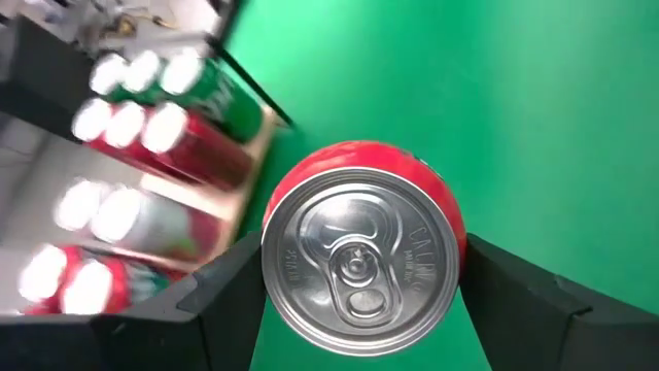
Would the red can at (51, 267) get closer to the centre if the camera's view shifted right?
no

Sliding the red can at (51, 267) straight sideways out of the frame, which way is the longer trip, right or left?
right

